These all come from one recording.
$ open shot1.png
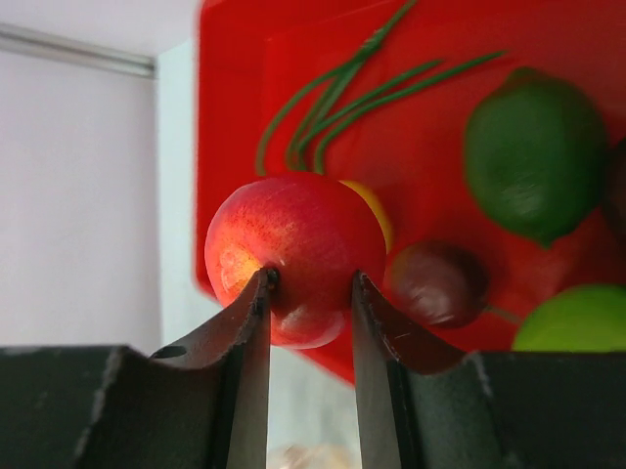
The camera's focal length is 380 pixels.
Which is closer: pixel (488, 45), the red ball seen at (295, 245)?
red ball seen at (295, 245)

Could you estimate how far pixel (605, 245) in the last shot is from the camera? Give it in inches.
8.2

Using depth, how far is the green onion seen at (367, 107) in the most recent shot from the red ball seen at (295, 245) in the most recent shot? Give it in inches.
8.5

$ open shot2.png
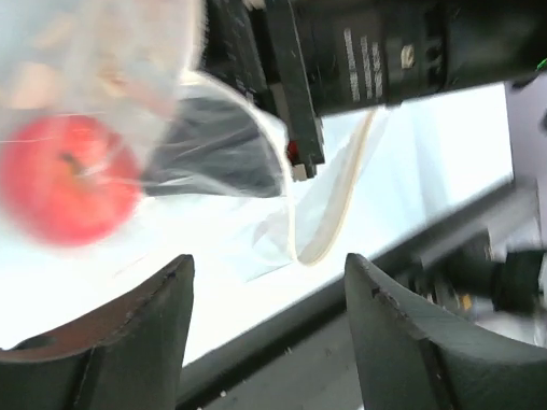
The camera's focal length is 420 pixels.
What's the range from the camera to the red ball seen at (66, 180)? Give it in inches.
10.8

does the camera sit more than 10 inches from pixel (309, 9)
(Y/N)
N

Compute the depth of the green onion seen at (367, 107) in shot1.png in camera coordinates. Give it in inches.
12.7

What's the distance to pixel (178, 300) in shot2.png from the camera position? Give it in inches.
4.8

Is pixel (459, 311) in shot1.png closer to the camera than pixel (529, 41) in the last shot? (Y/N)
N

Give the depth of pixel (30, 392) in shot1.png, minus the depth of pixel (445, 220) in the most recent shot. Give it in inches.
-22.0

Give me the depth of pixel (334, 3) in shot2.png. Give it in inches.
6.2

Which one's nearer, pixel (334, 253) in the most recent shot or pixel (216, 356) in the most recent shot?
pixel (216, 356) in the most recent shot

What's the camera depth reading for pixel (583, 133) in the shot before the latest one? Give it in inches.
6.9

